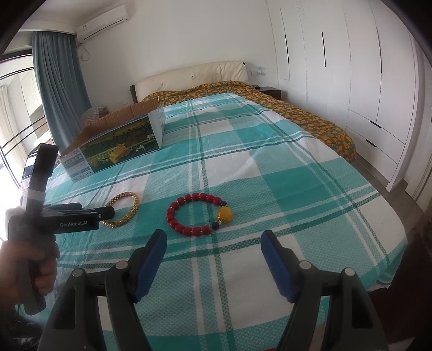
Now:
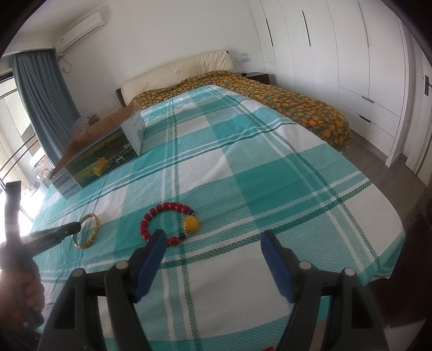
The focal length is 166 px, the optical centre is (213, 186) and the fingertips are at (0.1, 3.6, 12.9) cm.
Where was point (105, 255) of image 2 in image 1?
[121, 241]
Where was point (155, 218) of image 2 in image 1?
[183, 207]
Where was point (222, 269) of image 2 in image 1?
[256, 258]
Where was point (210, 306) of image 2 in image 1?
[245, 295]
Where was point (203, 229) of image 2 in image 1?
[236, 220]
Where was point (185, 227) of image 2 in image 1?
[220, 217]
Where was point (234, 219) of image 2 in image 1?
[265, 213]
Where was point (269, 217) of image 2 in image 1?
[297, 214]
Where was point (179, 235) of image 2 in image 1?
[212, 224]
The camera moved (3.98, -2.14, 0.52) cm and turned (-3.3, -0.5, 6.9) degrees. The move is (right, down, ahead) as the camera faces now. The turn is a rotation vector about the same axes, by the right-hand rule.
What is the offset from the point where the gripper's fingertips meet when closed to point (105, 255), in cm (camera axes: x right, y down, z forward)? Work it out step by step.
Same point in image 1: (121, 241)
Lens distortion: too large to triangulate
Estimated depth ≈ 17.2 cm
Right of the camera ≈ -14.2 cm
Down from the camera ≈ 9.1 cm
From the fingertips = (right, down, depth) - fingertips = (-14.2, 9.1, 17.2) - (0.1, 3.6, 12.9) = (-14.3, 5.5, 4.3) cm
Between the fingers? no
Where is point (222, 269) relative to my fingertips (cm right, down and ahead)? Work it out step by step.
Same point in image 1: (256, 258)
Lens distortion: too large to triangulate
Estimated depth ≈ 13.4 cm
Right of the camera ≈ 0.8 cm
Down from the camera ≈ 7.3 cm
From the fingertips = (right, down, depth) - fingertips = (0.8, 7.3, 13.4) - (0.1, 3.6, 12.9) = (0.7, 3.7, 0.5) cm
Between the fingers? no
